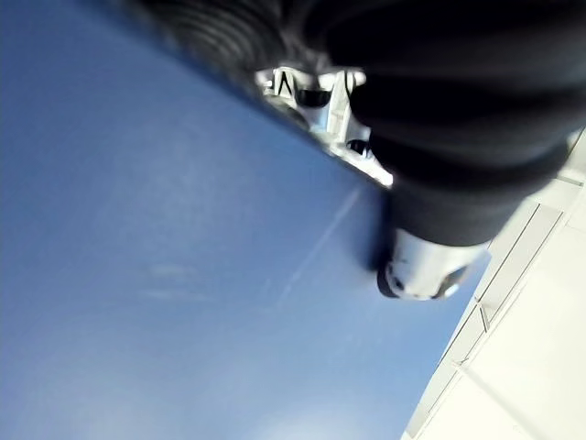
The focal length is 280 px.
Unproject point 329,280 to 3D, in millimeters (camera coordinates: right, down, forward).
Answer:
(9, 16, 83)

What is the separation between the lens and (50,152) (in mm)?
45

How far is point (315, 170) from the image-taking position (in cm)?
6.5

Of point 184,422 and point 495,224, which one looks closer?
point 495,224

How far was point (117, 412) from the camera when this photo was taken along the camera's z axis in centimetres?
6.9

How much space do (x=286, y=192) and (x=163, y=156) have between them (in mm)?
26

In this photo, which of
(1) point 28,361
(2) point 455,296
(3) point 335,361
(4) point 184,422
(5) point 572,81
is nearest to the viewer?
(5) point 572,81

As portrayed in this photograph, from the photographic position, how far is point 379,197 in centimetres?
7.8

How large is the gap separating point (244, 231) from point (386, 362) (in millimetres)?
91

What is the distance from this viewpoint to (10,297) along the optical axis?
0.160 ft

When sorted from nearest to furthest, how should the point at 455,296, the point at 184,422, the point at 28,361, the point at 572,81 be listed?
1. the point at 572,81
2. the point at 28,361
3. the point at 184,422
4. the point at 455,296

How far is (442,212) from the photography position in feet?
0.199

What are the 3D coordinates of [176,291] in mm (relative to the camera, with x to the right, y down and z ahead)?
(-28, 15, 63)

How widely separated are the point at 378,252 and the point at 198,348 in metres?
0.058

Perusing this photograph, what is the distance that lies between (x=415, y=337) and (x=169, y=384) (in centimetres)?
9.5

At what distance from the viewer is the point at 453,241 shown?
6.6 centimetres

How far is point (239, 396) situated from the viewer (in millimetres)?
85

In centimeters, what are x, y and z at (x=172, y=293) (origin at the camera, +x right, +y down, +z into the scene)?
(-2.9, 1.5, 6.3)

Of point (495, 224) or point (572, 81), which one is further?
point (495, 224)

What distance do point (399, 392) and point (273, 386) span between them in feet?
0.246

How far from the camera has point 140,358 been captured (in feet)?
0.214

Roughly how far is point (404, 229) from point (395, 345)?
0.065 metres

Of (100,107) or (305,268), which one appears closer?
(100,107)
